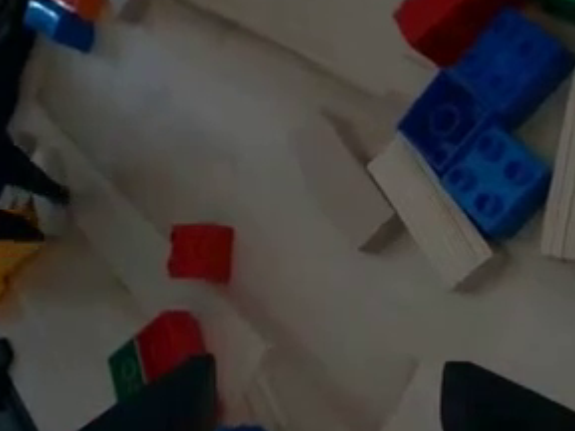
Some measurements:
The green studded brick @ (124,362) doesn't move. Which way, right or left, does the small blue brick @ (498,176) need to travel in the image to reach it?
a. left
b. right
a
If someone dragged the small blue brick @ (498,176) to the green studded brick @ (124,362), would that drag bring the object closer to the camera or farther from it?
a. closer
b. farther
b
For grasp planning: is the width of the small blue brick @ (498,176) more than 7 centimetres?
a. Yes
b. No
b
